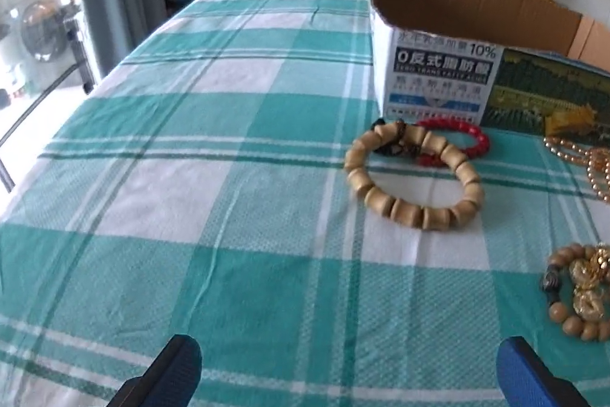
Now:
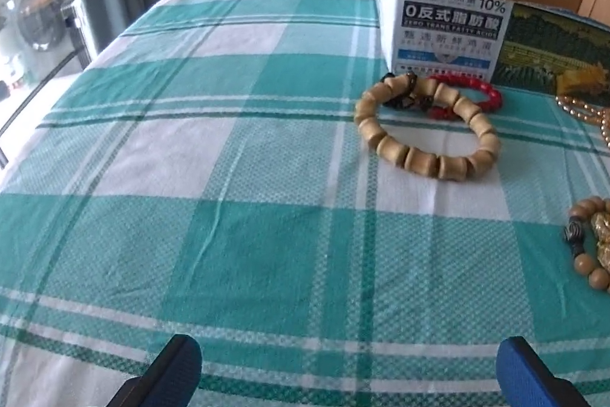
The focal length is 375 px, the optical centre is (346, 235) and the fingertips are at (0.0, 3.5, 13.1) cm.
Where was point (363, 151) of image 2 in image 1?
[351, 200]
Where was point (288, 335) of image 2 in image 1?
[278, 378]
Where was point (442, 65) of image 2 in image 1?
[432, 108]
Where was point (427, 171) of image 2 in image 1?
[411, 221]
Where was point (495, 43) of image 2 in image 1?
[485, 87]
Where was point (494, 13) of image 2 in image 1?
[484, 59]
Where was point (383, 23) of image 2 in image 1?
[377, 63]
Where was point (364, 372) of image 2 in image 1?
out of view
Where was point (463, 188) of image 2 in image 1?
[446, 238]
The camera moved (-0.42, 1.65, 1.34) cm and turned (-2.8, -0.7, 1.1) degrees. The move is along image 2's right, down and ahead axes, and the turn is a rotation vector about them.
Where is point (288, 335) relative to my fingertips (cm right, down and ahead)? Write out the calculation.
In image 1: (278, 378)
Lens distortion: too large to triangulate
Depth by eye ~ 14.9 cm
Right of the camera ~ -2.4 cm
Down from the camera ~ 4.1 cm
From the fingertips = (right, down, depth) - fingertips = (-2.4, 4.1, 14.9) - (0.0, 3.5, 13.1) = (-2.4, 0.6, 1.8) cm
Would closing now pinch that exact spot? no
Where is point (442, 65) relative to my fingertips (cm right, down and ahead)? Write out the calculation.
In image 1: (432, 108)
Lens distortion: too large to triangulate
Depth by eye ~ 26.8 cm
Right of the camera ~ 7.6 cm
Down from the camera ~ -13.4 cm
From the fingertips = (right, down, depth) - fingertips = (7.6, -13.4, 26.8) - (0.0, 3.5, 13.1) = (7.6, -16.9, 13.7) cm
Would closing now pinch that exact spot? no
